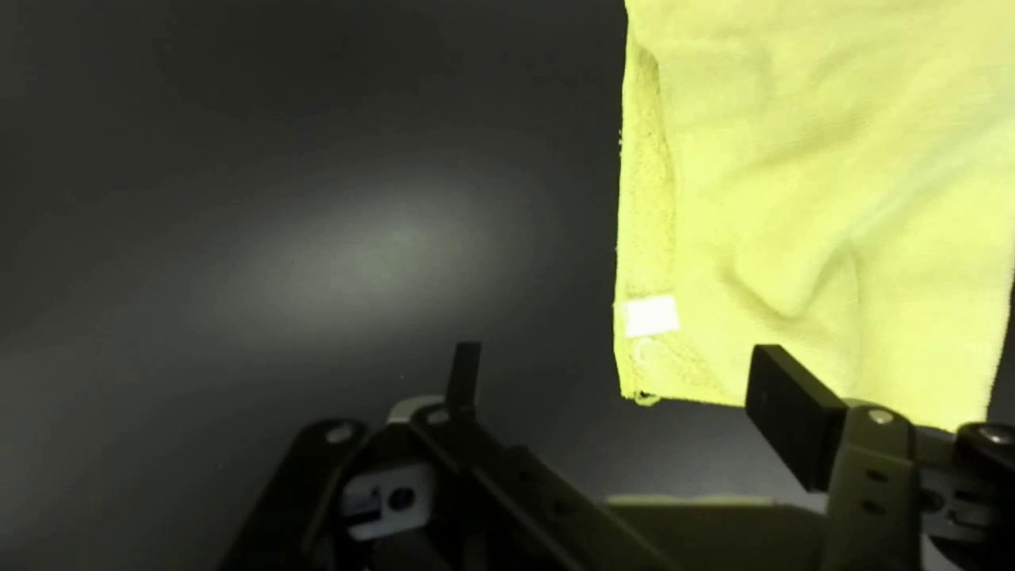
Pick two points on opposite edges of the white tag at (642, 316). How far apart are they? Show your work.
Actual span ≈ 2.8 cm
Opposite edges: (623, 320), (676, 312)
Apparent span = √((676 − 623)² + (320 − 312)²) = 54 px
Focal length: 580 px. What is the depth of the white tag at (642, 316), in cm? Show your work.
Depth = focal length × actual span / apparent span = 580 × 2.8 / 54 = 30.1 cm
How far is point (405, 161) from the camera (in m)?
0.347
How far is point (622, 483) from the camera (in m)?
0.329
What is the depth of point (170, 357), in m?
0.382
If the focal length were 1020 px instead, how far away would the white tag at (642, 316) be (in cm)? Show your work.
Depth = focal length × actual span / apparent span = 1020 × 2.8 / 54 = 52.9 cm
